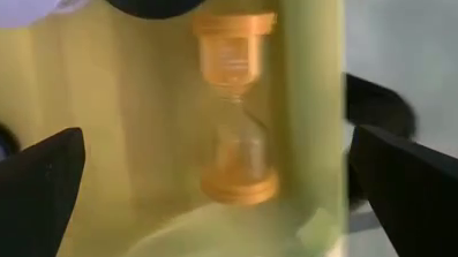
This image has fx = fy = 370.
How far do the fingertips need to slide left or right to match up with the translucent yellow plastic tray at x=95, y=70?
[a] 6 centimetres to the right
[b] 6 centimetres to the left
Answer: b
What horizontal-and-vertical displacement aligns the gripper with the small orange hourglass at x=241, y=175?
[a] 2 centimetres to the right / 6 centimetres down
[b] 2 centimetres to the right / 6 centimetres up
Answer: a
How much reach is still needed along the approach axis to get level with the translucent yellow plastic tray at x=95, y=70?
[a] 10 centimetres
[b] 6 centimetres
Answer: a
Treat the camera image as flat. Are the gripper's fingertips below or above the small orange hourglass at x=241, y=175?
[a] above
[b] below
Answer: a
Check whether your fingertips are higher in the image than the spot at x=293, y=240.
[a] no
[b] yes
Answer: b
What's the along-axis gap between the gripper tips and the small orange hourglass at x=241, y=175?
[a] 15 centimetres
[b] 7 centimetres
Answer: b
